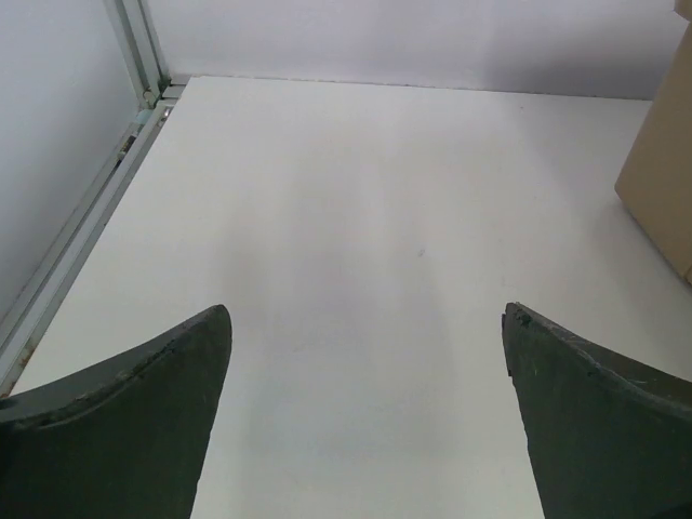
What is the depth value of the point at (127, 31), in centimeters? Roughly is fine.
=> Approximately 48 cm.
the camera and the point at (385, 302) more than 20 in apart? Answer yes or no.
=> No.
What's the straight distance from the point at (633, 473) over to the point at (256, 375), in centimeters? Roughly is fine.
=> Approximately 23 cm.
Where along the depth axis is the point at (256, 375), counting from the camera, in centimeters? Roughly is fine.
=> Approximately 28 cm.
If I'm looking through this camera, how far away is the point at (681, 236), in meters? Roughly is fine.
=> Approximately 0.31 m.
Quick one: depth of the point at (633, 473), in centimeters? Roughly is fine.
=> Approximately 7 cm.
